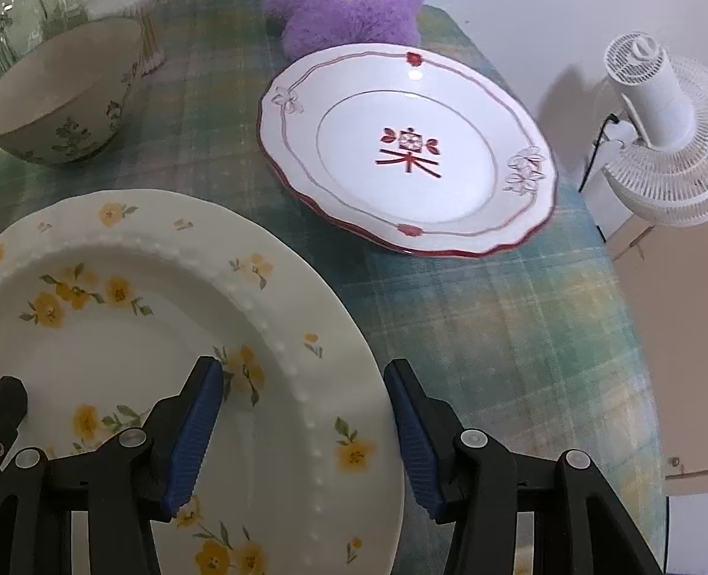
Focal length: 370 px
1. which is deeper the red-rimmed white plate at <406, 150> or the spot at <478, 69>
spot at <478, 69>
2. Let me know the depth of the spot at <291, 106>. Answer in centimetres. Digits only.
19.2
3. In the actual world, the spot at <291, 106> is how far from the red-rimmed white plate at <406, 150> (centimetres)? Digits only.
7.5
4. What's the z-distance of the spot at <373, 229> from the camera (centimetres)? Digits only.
15.5
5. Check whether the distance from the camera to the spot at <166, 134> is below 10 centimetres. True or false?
False.
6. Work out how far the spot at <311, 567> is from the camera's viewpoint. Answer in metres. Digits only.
0.083
